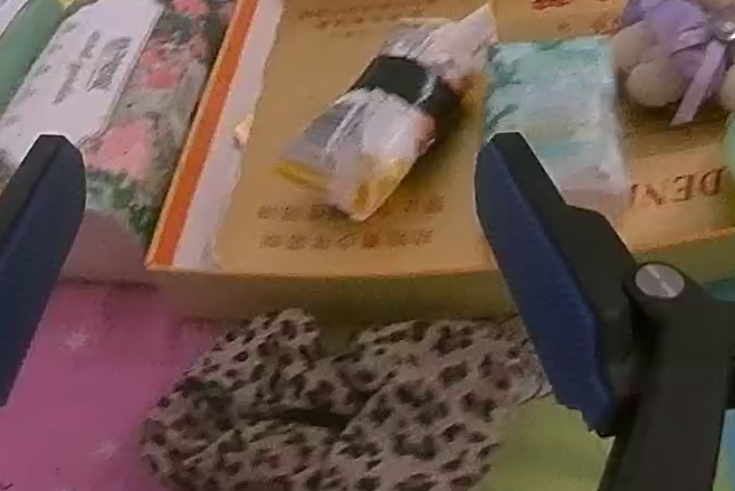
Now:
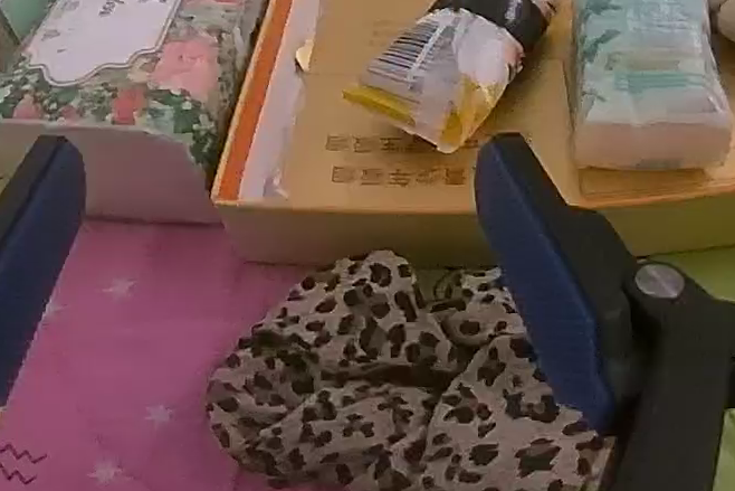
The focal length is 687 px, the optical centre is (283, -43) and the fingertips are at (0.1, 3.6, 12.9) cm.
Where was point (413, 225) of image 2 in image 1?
[326, 286]
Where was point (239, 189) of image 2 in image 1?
[174, 255]
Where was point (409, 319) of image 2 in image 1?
[309, 368]
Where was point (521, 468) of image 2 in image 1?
out of view
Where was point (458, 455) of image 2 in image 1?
[345, 485]
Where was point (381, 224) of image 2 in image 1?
[298, 285]
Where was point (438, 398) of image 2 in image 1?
[336, 436]
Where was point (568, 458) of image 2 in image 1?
[441, 490]
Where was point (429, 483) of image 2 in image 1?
out of view
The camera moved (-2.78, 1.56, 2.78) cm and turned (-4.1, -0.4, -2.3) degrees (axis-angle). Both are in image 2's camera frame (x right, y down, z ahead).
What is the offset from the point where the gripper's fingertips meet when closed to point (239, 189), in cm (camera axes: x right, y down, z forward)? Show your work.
In image 1: (174, 255)
Lens distortion: too large to triangulate
Depth by eye ≈ 20.6 cm
Right of the camera ≈ -1.4 cm
Down from the camera ≈ 7.2 cm
Offset = (right, down, depth) - fingertips = (-1.4, 7.2, 20.6) - (0.1, 3.6, 12.9) = (-1.5, 3.6, 7.7) cm
Is that point where the fingertips would close? no
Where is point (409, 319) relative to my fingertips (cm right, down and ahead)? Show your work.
In image 1: (309, 368)
Lens distortion: too large to triangulate
Depth by eye ≈ 15.4 cm
Right of the camera ≈ 3.2 cm
Down from the camera ≈ 9.1 cm
Offset = (right, down, depth) - fingertips = (3.2, 9.1, 15.4) - (0.1, 3.6, 12.9) = (3.1, 5.5, 2.5) cm
Is that point where the fingertips would close? no
